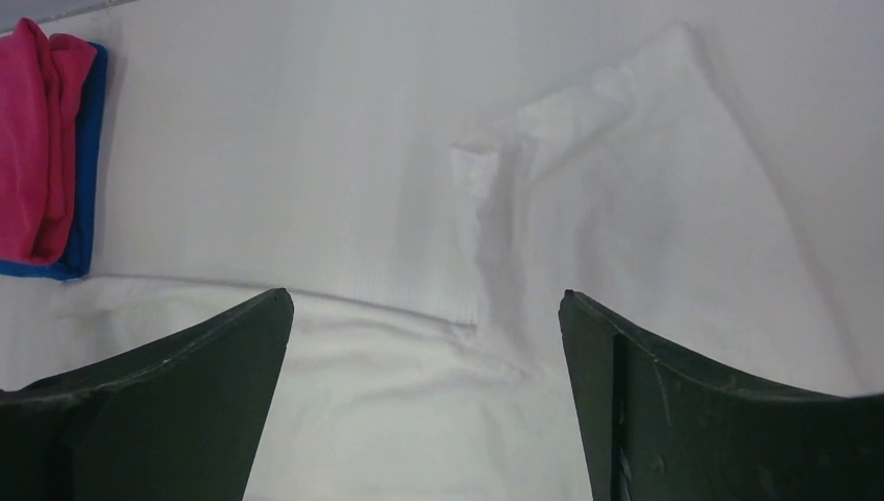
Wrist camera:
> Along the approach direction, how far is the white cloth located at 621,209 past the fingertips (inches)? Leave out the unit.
3.4
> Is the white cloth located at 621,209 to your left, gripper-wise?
No.
